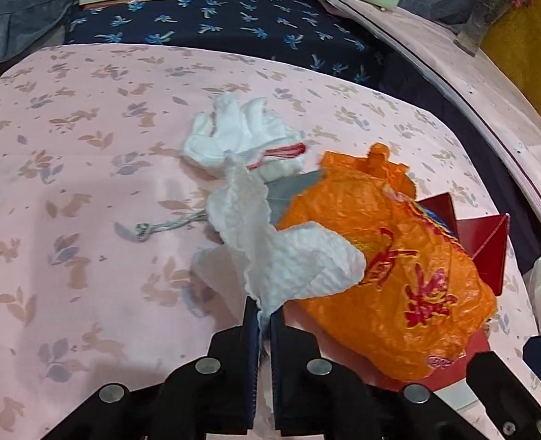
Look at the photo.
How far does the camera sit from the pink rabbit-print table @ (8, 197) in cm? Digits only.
18.5
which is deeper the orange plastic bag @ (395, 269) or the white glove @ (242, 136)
white glove
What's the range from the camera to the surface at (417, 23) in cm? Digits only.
76.8
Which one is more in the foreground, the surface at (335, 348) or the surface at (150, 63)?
surface at (335, 348)
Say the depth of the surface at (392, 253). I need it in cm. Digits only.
15.7
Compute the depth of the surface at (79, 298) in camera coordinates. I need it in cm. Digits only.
16.3
